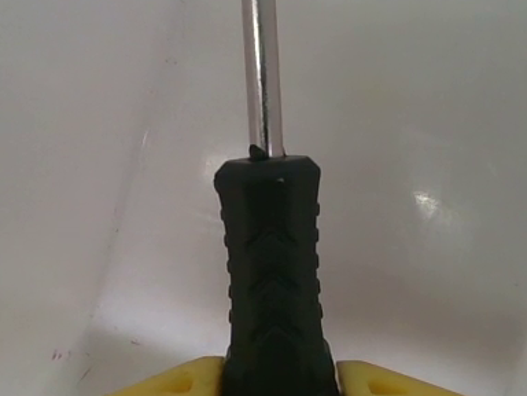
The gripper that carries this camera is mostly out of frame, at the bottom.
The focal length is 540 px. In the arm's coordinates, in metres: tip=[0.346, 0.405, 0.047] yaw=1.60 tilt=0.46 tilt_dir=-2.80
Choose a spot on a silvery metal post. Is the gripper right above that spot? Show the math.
Silvery metal post: at (264, 6)
Going straight down, the gripper lands at: (281, 387)
Gap right in the image ≈ -0.008 m
Gap up in the image ≈ 0.076 m
Image right, in the arm's axes = (cos(yaw), sin(yaw)) = (cos(1.60), sin(1.60)) = (-0.029, 1.000)
Image up, in the arm's axes = (-sin(yaw), cos(yaw)) = (-1.000, -0.029)
Move = gap right · image right + gap up · image up = -0.008 · (-0.029, 1.000) + 0.076 · (-1.000, -0.029) = (-0.076, -0.010) m
Goal = tip + move = (0.346, 0.405) + (-0.076, -0.010) = (0.270, 0.395) m
Length of the move = √((-0.076)² + (-0.010)²) = 0.077 m
Lined up (within 0.02 m)? 0.077 ≥ 0.02, so no
